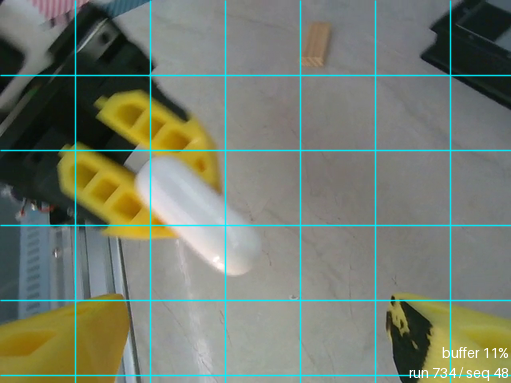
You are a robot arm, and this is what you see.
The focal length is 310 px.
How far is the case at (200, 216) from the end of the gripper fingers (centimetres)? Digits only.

3.9

